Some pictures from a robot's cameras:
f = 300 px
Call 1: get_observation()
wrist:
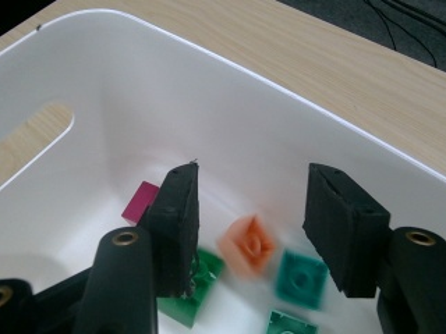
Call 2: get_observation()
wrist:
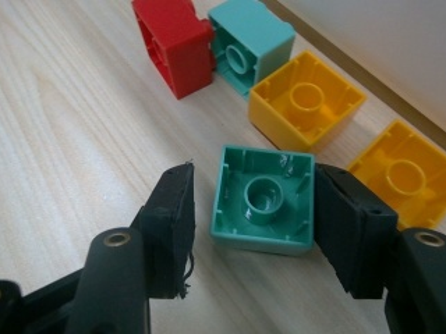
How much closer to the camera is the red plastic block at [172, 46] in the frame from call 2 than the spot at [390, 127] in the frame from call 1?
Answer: 175mm
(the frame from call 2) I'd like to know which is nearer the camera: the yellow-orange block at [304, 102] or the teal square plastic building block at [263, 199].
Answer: The teal square plastic building block
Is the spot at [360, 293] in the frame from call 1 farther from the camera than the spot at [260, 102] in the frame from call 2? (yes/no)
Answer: No
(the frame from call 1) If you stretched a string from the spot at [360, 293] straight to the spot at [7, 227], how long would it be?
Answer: Around 213mm
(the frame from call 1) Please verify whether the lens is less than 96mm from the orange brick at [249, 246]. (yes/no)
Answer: No
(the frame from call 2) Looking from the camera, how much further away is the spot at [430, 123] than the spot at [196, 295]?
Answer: Around 24mm
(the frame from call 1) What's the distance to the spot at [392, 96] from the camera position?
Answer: Around 305mm
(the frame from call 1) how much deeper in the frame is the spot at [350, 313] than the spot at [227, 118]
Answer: Around 27mm
